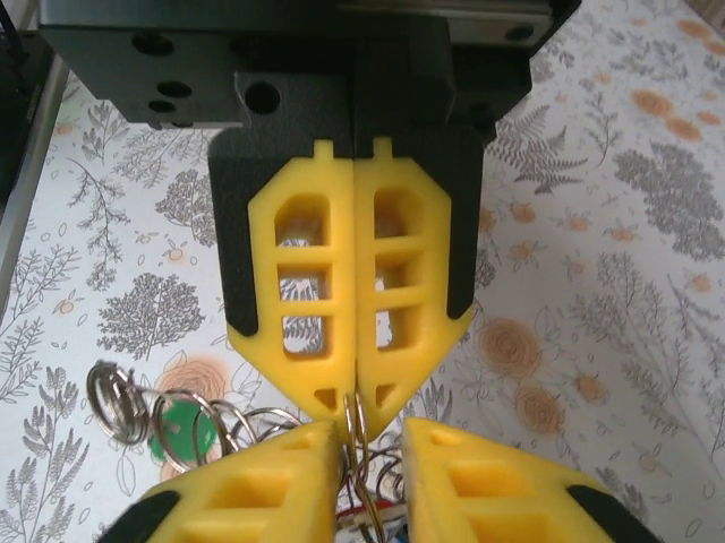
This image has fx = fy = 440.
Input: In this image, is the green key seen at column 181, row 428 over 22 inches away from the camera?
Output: No.
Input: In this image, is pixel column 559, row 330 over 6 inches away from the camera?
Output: Yes.
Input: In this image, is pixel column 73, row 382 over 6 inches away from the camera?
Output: Yes.
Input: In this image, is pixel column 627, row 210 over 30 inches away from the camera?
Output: No.
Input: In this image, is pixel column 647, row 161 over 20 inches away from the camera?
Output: No.
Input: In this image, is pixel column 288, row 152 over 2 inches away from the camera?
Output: Yes.
